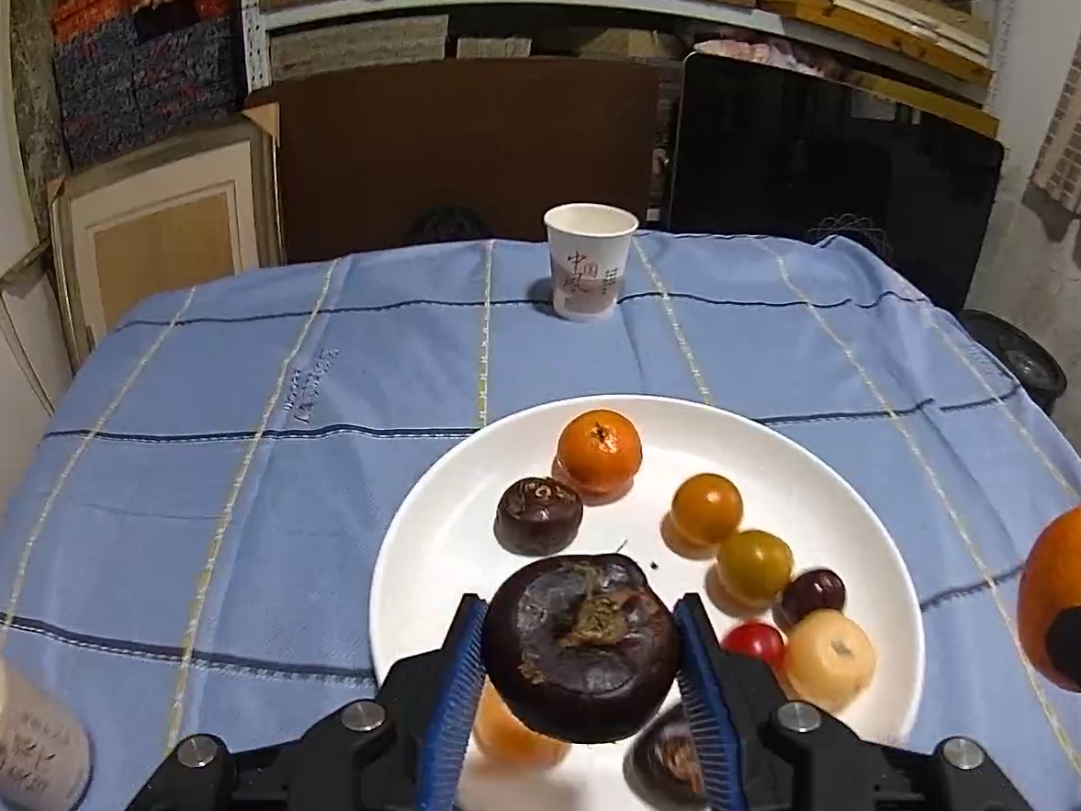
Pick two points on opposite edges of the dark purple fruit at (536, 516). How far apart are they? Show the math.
True span ~ 4.2 cm
Edges: (496, 516), (581, 516)
Span in the image = 581 - 496 = 85 px
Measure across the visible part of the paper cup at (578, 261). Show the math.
True span ~ 5.9 cm
Edges: (550, 261), (625, 261)
Span in the image = 625 - 550 = 75 px
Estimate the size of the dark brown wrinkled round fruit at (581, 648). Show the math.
True span ~ 3.8 cm
Edges: (482, 651), (678, 646)
Span in the image = sqrt((678 - 482)**2 + (651 - 646)**2) = 196 px
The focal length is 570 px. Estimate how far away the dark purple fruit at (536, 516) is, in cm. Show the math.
Distance = focal length * true span / span in the image = 570 * 4.2 / 85 = 28.2 cm
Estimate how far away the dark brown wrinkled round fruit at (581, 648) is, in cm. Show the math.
Distance = focal length * true span / span in the image = 570 * 3.8 / 196 = 11.1 cm
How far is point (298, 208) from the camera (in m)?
1.018
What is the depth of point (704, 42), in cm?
99.0
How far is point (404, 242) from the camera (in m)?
1.130
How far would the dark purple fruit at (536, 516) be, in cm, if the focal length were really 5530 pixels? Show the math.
Distance = focal length * true span / span in the image = 5530 * 4.2 / 85 = 273.2 cm
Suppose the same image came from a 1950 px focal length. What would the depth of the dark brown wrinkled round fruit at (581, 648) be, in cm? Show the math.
Distance = focal length * true span / span in the image = 1950 * 3.8 / 196 = 37.8 cm
